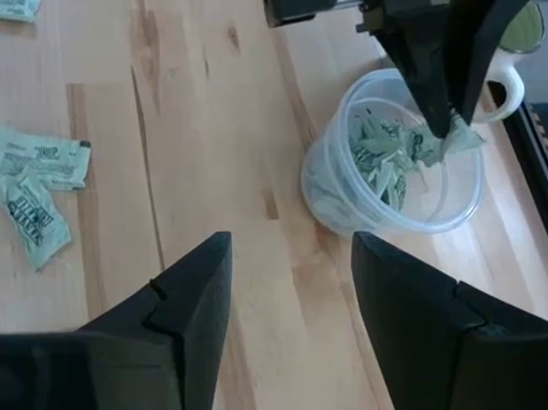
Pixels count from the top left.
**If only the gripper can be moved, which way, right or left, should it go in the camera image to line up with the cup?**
Right.

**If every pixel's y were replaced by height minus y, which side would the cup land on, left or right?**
Right.

